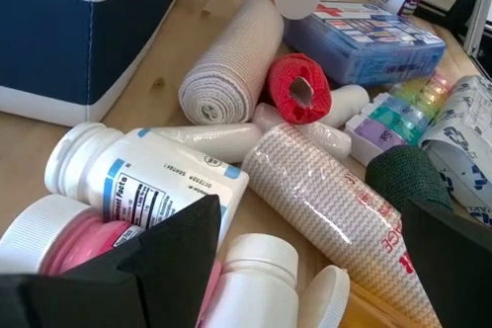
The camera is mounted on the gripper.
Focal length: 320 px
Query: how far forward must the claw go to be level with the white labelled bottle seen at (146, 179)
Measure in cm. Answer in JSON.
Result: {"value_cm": 3.1}
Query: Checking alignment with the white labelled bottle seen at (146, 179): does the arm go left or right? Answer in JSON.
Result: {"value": "left"}
